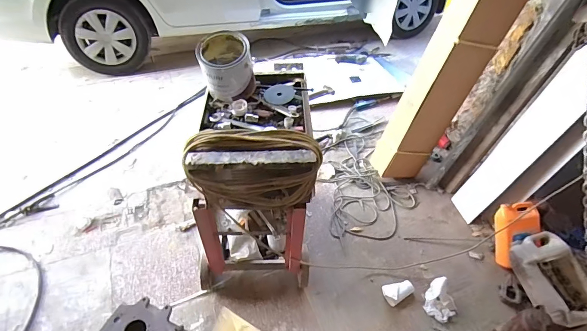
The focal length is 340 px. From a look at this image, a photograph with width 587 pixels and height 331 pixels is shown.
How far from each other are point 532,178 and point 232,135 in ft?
4.678

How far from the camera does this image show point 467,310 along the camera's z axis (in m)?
1.521

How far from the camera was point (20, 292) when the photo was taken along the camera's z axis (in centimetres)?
149.3

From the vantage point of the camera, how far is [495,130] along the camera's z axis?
1729mm

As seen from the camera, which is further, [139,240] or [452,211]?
[452,211]

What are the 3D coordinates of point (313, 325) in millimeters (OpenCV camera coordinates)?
(83, 672, 1453)

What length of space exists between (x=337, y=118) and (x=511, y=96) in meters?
1.069

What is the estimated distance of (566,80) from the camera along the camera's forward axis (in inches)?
56.09

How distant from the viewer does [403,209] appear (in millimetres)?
1886

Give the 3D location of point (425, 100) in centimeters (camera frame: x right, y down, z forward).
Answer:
(64.5, -31.9, 168.6)

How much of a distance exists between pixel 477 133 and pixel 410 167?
1.291 feet

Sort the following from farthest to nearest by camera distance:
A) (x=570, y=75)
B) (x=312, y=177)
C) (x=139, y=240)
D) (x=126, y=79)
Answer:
(x=126, y=79), (x=139, y=240), (x=570, y=75), (x=312, y=177)

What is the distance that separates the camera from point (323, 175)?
2050 millimetres

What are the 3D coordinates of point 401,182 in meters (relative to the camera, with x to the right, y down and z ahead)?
(0.632, 0.102, 2.011)

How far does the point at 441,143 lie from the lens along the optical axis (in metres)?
2.233

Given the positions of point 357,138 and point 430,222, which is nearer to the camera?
point 430,222

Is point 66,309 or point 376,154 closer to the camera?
point 66,309

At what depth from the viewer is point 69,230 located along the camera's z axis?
5.594 ft

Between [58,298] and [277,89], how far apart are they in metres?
1.310

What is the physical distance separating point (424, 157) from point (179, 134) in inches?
59.33

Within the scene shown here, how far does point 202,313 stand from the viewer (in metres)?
1.449

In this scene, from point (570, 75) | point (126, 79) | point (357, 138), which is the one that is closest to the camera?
point (570, 75)

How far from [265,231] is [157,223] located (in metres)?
0.757
